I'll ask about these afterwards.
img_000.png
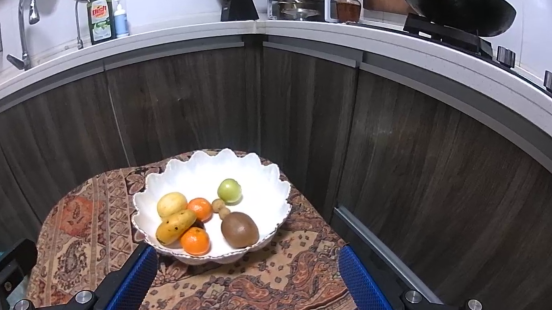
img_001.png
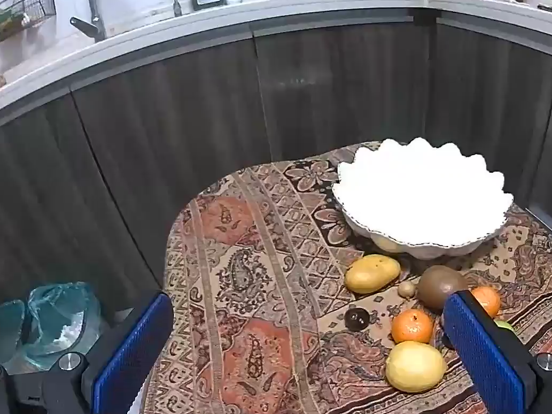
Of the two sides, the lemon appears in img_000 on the left.
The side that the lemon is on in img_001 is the right.
